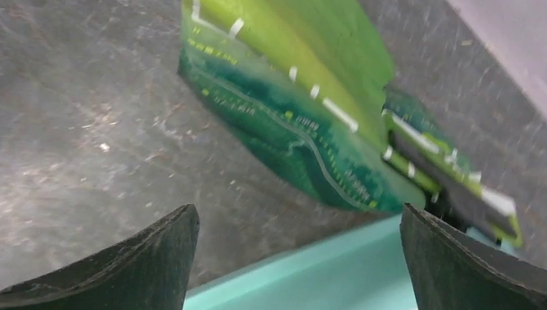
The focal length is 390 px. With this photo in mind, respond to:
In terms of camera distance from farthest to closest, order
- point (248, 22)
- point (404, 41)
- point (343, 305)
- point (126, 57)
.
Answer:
point (404, 41)
point (126, 57)
point (343, 305)
point (248, 22)

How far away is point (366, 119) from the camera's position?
18.2 cm

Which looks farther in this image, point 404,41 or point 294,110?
point 404,41

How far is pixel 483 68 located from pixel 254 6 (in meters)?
0.336

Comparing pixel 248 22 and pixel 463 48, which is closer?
pixel 248 22

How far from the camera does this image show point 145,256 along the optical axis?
0.339 ft

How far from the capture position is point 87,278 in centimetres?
8.5

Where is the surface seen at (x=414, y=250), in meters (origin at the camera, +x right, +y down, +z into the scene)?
(0.049, 0.033, 0.129)

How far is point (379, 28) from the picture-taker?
38.8 cm

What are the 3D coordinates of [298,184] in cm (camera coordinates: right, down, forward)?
(2.0, 2.3, 30.0)

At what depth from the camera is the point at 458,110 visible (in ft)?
1.293

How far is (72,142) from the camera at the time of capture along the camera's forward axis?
35.5cm

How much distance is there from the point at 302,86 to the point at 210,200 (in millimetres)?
217

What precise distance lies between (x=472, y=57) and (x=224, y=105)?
28.9cm

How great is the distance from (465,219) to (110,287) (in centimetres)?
17.3

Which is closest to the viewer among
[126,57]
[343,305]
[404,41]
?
[343,305]

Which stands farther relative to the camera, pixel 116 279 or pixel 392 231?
pixel 392 231

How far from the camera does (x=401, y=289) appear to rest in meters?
0.221

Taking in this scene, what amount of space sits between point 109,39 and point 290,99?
0.218 meters

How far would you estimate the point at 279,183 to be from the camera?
0.372 metres

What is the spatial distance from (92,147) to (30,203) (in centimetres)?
7.0

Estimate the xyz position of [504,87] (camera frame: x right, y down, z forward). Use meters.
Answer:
(0.250, -0.073, 0.401)

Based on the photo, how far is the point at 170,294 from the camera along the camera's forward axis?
0.122 m
